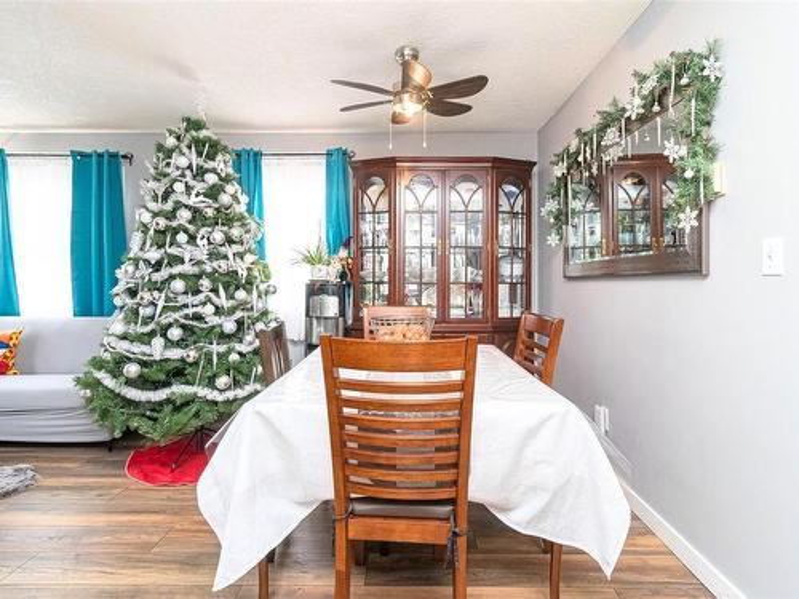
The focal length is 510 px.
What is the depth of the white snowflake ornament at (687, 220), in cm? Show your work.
Endpoints: (688, 206), (688, 234)
True size ≈ 10.7 cm
Size in pixels = 234 - 206 = 28 px
Distance = focal length · true size / size in pixels = 510 · 10.7 / 28 = 194.9 cm
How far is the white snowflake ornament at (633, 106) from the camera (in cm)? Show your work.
Endpoints: (635, 95), (635, 120)
True size ≈ 10.7 cm
Size in pixels = 120 - 95 = 25 px
Distance = focal length · true size / size in pixels = 510 · 10.7 / 25 = 218.3 cm
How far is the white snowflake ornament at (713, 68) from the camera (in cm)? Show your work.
Endpoints: (713, 55), (713, 81)
True size ≈ 9.0 cm
Size in pixels = 81 - 55 = 26 px
Distance = focal length · true size / size in pixels = 510 · 9.0 / 26 = 176.5 cm
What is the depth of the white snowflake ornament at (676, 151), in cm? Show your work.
Endpoints: (662, 153), (688, 153)
True size ≈ 9.9 cm
Size in pixels = 688 - 662 = 26 px
Distance = focal length · true size / size in pixels = 510 · 9.9 / 26 = 194.2 cm
